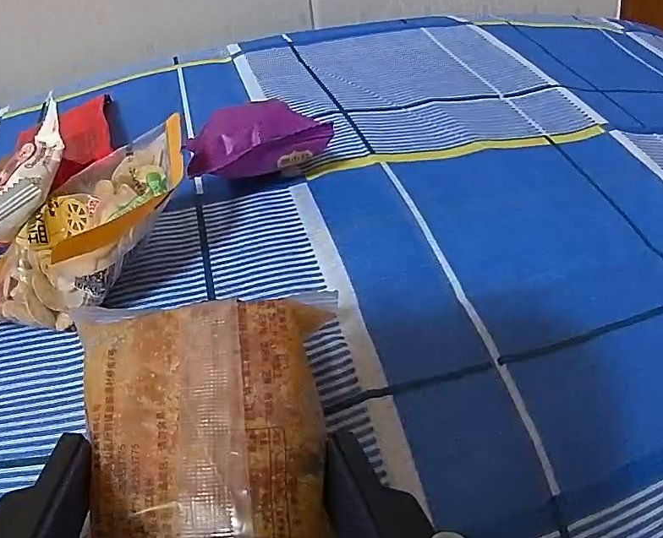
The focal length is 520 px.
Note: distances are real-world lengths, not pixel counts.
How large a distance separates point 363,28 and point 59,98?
0.223 m

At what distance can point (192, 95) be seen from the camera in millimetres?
288

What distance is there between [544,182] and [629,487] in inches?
5.35

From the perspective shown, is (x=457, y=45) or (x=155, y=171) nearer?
(x=155, y=171)

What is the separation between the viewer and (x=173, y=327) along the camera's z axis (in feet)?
0.408

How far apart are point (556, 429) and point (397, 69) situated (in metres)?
0.234

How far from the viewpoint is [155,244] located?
0.630 ft

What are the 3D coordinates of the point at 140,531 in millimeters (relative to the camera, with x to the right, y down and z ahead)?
(-38, 55, 94)

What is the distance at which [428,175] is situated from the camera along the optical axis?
21.7cm

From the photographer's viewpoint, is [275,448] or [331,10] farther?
[331,10]

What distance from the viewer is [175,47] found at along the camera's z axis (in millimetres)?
378

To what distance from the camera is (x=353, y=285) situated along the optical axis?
0.565ft

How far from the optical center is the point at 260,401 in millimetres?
113

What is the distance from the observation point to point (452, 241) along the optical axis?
0.612ft

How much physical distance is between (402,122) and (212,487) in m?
0.202

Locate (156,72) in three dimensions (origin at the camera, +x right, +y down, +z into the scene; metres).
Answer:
(-0.112, -0.136, 0.321)

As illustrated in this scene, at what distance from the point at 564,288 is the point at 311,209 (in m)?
0.100

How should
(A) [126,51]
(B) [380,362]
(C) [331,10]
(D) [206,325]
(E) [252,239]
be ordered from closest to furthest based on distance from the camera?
(D) [206,325] → (B) [380,362] → (E) [252,239] → (A) [126,51] → (C) [331,10]

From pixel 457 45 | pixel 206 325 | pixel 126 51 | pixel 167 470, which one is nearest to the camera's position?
pixel 167 470

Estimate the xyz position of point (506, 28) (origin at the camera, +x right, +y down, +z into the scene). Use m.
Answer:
(0.142, -0.180, 0.352)

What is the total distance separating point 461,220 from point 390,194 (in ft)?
0.100

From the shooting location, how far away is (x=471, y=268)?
0.177 meters

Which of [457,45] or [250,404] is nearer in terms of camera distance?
[250,404]
